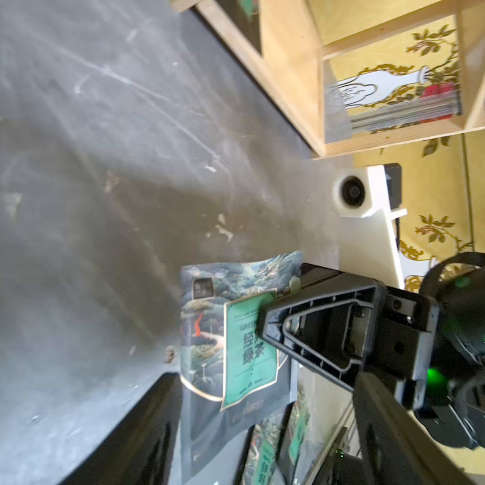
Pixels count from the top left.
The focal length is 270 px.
Q: How far does the TCP still need to travel forward to reach the level of the green label located at column 251, row 356? I need it in cm.
A: About 3.6 centimeters, forward only.
Q: Looking at the image, how far left or right of the fingertips is the green label located at column 251, row 356? I need it in cm.
A: Looks like 0.6 centimeters left.
